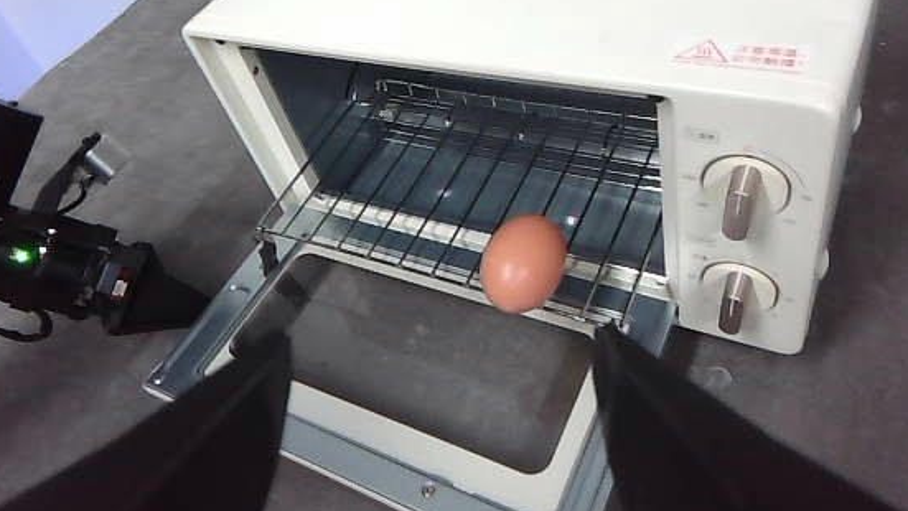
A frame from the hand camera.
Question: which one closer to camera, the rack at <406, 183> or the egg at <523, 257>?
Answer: egg

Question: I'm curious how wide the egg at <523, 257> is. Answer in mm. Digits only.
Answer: 46

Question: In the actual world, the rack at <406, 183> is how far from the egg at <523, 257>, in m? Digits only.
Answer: 0.178

